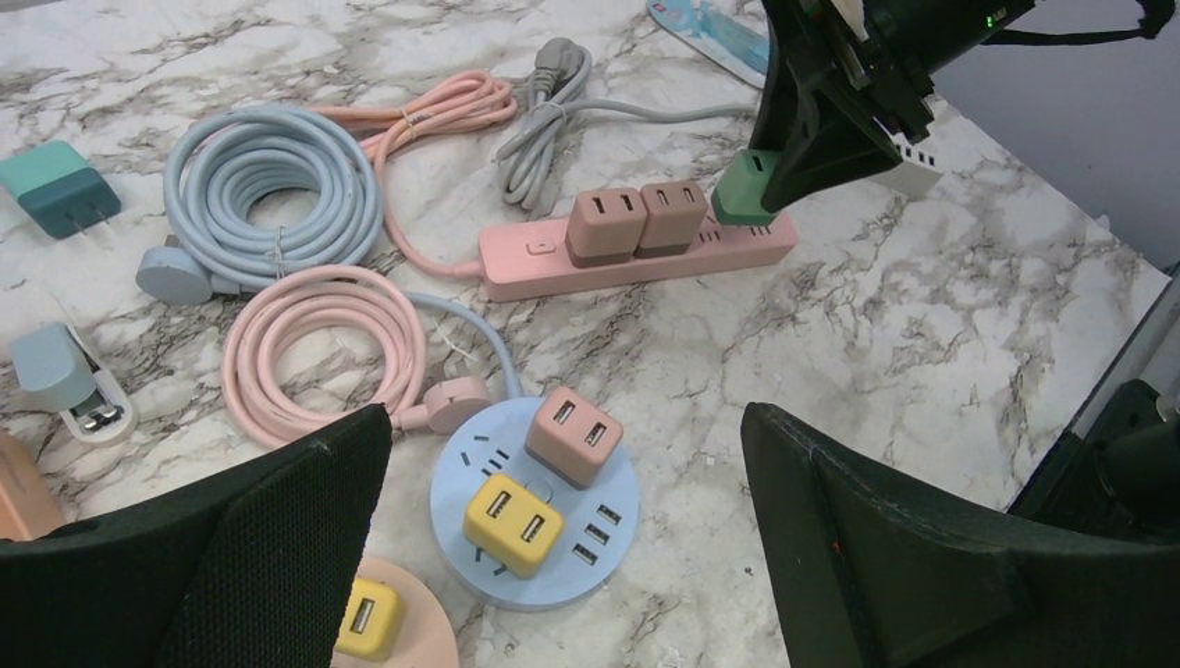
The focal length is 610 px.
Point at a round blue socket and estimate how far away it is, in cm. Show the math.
Pixel: (484, 451)
Edges: (440, 458), (621, 559)
Apparent span = √((621 − 440)² + (559 − 458)²) = 207 px
Actual span ≈ 10.5 cm
Depth = focal length × actual span ÷ apparent span = 610 × 10.5 ÷ 207 = 30.9 cm
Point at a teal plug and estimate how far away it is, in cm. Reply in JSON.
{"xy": [50, 180], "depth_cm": 34.0}
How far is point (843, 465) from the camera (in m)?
0.10
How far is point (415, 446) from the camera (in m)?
0.34
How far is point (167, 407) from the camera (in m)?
0.32
